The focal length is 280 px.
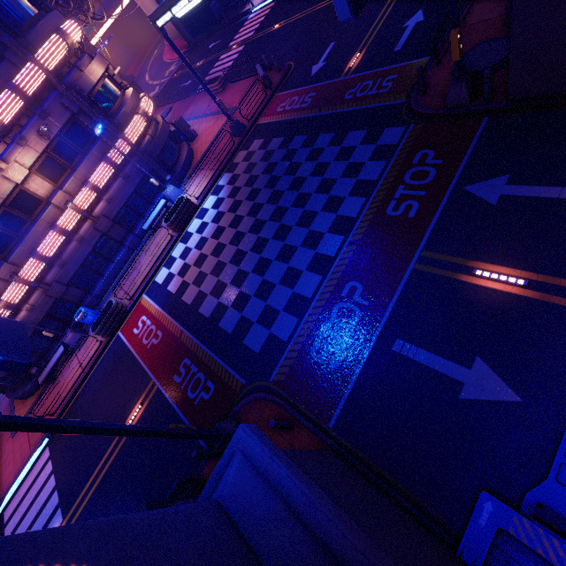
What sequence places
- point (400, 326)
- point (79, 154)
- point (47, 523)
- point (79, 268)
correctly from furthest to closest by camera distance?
point (79, 268), point (79, 154), point (47, 523), point (400, 326)

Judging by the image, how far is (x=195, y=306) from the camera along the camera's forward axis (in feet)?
46.0

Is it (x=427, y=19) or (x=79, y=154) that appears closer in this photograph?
(x=427, y=19)

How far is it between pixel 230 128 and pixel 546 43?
16.4 metres

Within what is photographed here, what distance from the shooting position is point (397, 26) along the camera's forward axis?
15297 mm

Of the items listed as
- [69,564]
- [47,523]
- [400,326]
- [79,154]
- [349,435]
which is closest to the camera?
[69,564]

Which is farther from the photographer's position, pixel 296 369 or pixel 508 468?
pixel 296 369

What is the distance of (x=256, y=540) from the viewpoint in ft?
11.6

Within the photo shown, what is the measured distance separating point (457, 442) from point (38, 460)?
2054 cm

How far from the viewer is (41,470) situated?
14945 millimetres

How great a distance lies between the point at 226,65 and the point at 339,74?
61.4 feet

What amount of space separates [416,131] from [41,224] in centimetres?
2021

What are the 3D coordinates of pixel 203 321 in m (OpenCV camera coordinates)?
(-3.69, 1.79, 13.18)

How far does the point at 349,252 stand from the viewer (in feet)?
34.3

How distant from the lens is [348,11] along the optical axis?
18.2ft

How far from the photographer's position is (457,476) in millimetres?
6238

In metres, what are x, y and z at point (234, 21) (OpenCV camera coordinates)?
(-6.01, -32.61, 35.31)

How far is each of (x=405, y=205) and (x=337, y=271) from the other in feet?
10.9

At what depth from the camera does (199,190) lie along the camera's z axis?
19109 millimetres

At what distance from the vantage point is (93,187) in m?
16.9

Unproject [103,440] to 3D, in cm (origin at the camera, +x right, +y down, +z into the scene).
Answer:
(-846, 742, 1330)

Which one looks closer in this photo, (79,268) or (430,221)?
(430,221)

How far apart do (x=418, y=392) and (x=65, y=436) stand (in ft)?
58.5
